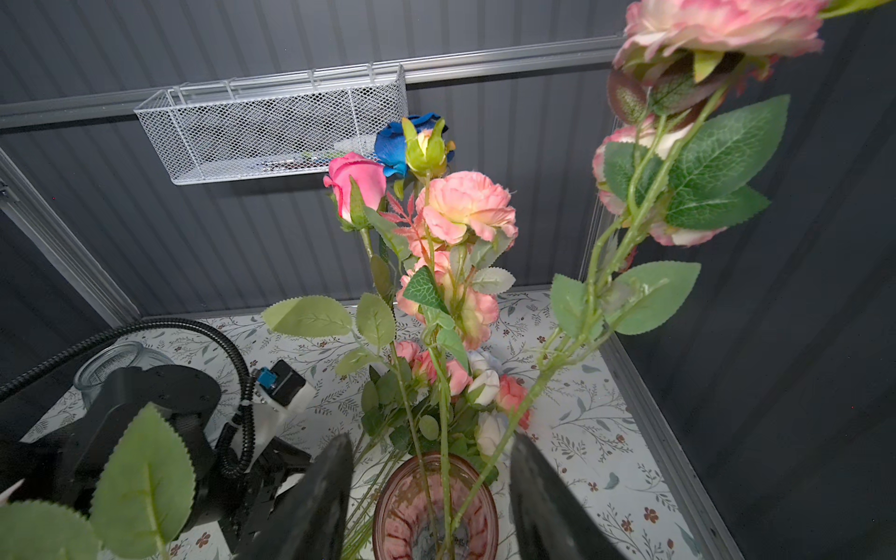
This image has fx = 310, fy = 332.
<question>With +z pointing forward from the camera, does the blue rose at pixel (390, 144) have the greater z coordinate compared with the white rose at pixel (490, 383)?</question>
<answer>no</answer>
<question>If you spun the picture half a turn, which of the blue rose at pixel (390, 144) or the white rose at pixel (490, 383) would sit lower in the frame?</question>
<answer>the blue rose</answer>
